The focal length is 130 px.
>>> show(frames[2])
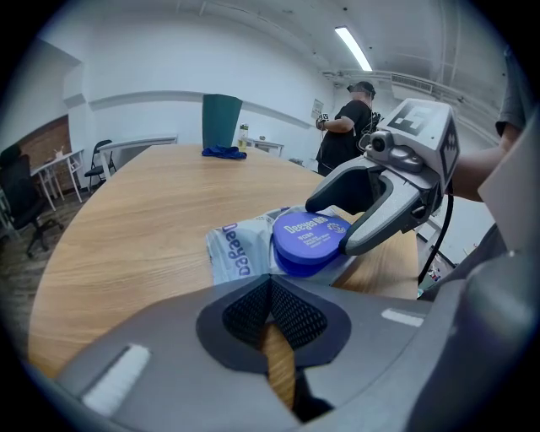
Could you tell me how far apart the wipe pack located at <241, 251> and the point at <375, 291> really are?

Approx. 0.174 m.

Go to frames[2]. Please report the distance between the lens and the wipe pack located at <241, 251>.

Approx. 0.116 m.

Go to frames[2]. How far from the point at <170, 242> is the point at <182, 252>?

Approx. 0.022 m.

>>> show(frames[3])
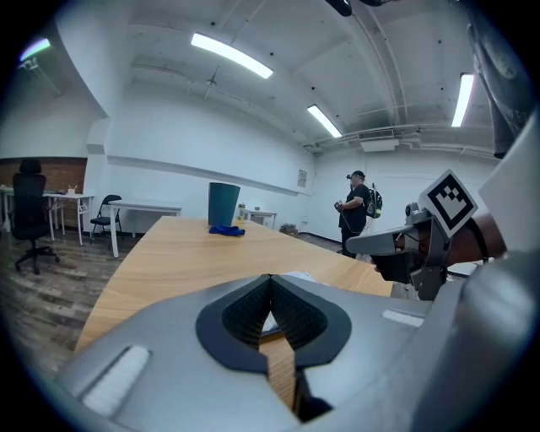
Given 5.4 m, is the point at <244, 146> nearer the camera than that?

Yep.

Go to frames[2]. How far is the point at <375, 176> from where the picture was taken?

Approx. 0.130 m.

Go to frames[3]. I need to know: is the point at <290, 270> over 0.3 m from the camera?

Yep.

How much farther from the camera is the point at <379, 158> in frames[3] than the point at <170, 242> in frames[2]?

2.695 m.

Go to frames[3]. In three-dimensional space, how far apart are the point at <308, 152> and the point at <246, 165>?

Approx. 2.538 m.

